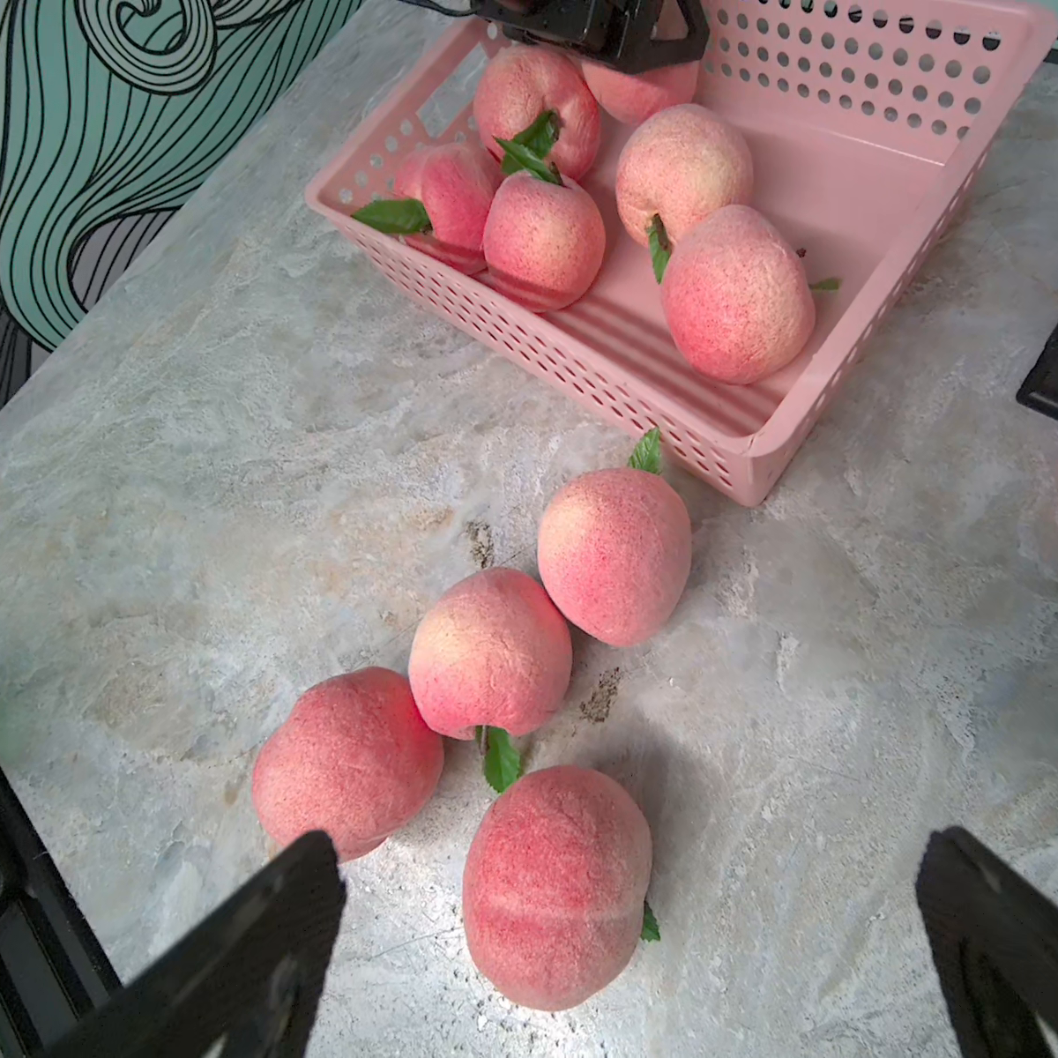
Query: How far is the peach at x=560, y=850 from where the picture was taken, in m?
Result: 0.217 m
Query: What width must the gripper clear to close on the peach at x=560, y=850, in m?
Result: 0.069 m
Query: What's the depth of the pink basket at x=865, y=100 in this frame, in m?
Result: 0.355 m
